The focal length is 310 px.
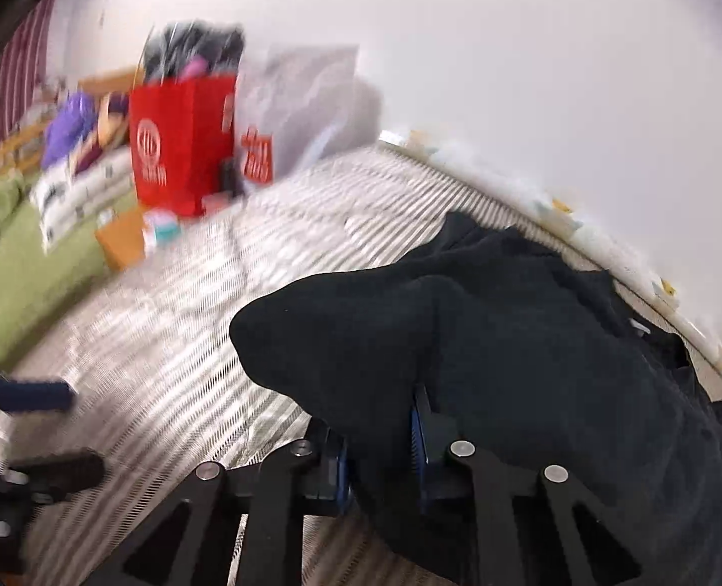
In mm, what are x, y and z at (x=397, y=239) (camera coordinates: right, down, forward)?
(35, -52, 300)

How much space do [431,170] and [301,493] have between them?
45.3 cm

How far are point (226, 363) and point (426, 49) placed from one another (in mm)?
503

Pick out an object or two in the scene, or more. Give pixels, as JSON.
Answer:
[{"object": "garment", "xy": [527, 346]}]

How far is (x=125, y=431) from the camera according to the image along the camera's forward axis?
0.433 ft

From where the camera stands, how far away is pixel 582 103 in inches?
11.97

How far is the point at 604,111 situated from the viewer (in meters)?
0.290

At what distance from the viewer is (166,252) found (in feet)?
0.769

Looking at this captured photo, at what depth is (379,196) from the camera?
1.166 ft

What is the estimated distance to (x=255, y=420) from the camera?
159 mm

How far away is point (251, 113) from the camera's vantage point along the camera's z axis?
414mm

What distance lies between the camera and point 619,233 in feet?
1.195

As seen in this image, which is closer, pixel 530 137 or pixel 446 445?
pixel 446 445

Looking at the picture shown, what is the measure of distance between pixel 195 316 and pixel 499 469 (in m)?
0.205

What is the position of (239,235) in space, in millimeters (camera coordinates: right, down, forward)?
(-109, -52, 264)

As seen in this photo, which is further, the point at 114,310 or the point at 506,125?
the point at 506,125

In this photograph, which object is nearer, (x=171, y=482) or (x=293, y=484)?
(x=293, y=484)

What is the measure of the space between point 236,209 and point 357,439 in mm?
267
